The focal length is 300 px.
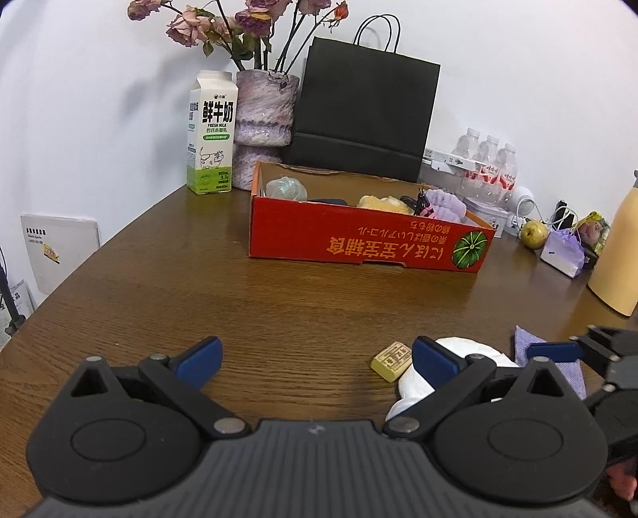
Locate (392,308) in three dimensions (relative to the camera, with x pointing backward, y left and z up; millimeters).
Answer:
(-281, -73, -41)

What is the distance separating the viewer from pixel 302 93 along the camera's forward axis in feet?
1.58

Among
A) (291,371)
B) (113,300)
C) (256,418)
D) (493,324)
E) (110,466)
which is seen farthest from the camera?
(493,324)

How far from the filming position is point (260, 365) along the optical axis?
0.642 feet

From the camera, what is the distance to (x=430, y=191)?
0.44 metres

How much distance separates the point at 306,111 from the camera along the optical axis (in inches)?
19.61

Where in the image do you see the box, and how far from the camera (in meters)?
(359, 243), 0.334 meters

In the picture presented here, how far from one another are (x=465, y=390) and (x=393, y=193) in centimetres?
51.2

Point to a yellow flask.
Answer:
(622, 255)

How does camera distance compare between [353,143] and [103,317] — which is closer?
[103,317]

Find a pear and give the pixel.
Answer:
[533, 234]

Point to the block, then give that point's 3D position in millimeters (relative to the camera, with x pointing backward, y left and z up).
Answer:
(393, 361), at (-201, -54, -68)

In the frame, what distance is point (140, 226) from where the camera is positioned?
35.4 cm

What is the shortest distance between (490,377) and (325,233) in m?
0.26

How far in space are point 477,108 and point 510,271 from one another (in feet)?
1.40

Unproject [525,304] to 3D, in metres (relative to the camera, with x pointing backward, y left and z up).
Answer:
(-0.333, -0.285, -0.052)

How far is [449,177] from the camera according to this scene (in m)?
0.56

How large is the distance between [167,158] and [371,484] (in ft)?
2.48

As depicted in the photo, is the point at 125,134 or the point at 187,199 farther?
the point at 125,134

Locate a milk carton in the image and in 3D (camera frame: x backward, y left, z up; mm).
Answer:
(211, 132), at (-461, 185, 234)

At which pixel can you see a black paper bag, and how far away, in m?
(363, 112), 0.498 m

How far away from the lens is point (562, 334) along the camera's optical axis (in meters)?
0.28

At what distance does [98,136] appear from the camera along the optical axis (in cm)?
57.5
